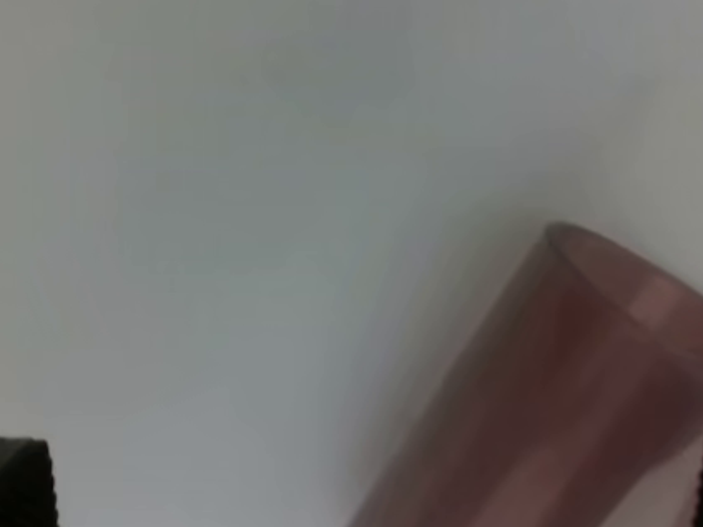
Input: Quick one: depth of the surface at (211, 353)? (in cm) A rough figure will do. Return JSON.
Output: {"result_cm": 22}
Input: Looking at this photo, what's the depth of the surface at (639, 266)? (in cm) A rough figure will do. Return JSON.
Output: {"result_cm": 20}
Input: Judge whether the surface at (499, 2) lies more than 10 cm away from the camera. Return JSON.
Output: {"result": true}
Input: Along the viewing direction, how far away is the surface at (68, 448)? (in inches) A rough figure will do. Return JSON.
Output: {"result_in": 9}
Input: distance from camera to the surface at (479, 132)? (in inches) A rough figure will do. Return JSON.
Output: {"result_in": 8}
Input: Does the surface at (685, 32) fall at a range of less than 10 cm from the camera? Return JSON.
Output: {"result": false}
